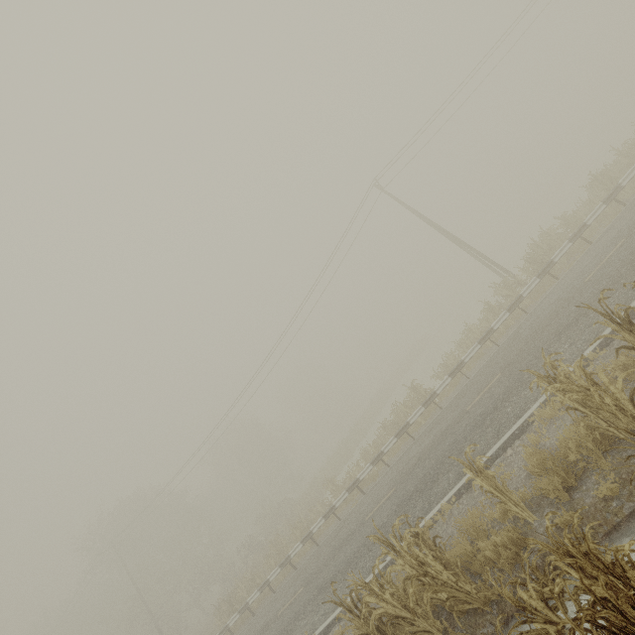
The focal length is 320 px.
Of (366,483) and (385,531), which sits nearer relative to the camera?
(385,531)

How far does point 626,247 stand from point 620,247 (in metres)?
0.45

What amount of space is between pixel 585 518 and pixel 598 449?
4.01 ft

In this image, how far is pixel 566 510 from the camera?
199 inches

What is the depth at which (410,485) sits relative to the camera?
36.0ft

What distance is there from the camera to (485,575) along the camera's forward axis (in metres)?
5.41

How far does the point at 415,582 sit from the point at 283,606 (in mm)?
10764

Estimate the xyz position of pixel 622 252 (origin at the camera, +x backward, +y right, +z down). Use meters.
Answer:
(-9.74, 9.36, -1.99)

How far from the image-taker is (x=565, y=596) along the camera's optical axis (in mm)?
4355

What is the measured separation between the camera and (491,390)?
35.6 ft

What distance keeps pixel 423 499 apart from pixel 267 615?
1153 centimetres

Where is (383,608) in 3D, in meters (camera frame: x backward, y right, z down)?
(-5.29, 1.10, 4.85)

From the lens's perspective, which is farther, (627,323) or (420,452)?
(420,452)

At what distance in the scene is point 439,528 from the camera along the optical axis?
7852 millimetres

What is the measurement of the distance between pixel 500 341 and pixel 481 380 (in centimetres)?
411

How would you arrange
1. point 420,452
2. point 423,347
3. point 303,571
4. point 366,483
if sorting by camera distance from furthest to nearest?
point 423,347
point 366,483
point 303,571
point 420,452

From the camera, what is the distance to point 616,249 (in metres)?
10.3

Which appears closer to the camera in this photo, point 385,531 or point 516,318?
point 385,531

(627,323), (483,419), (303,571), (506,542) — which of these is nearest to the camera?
(627,323)

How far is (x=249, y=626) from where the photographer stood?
1661 cm
